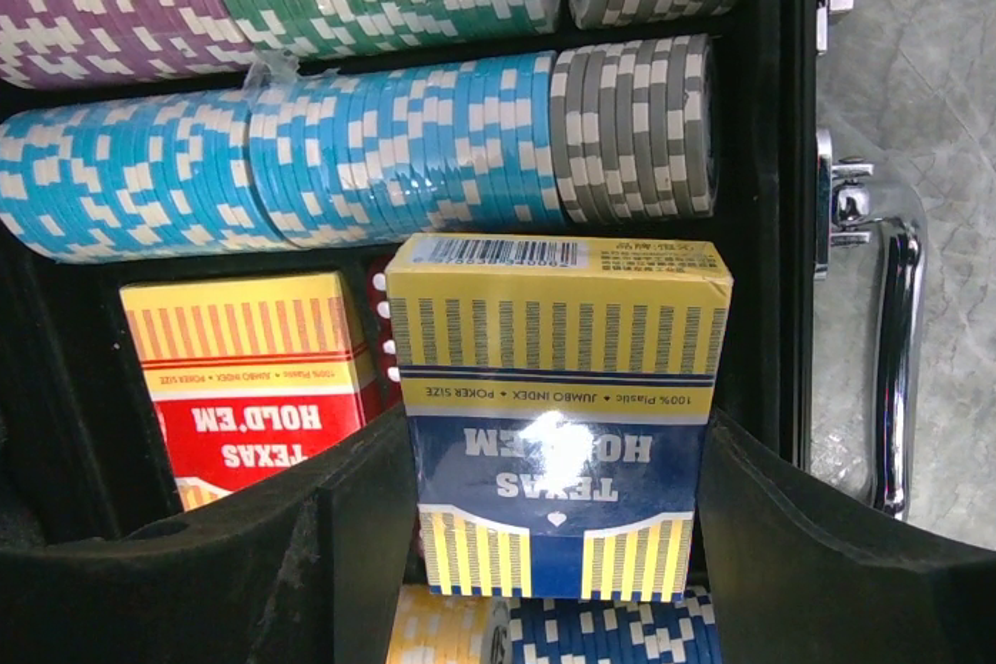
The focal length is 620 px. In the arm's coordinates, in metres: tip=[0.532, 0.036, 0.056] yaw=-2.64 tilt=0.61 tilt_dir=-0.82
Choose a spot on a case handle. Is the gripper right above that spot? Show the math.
Case handle: pixel (868, 203)
Going straight down, the gripper lands at: (559, 417)
Error right in the image ~ 0.068 m
Error up in the image ~ 0.051 m
Image right, in the arm's axes = (cos(yaw), sin(yaw)) = (cos(-2.64), sin(-2.64)) = (-0.877, -0.481)
Image up, in the arm's axes = (-sin(yaw), cos(yaw)) = (0.481, -0.877)
Move = error right * image right + error up * image up = 0.068 * (-0.877, -0.481) + 0.051 * (0.481, -0.877) = (-0.035, -0.077) m
Target = tip + move = (0.532, 0.036) + (-0.035, -0.077) = (0.497, -0.041) m
Distance to move = sqrt((-0.035)**2 + (-0.077)**2) = 0.085 m
Lined up (within 0.02 m)? 0.085 >= 0.02, so no
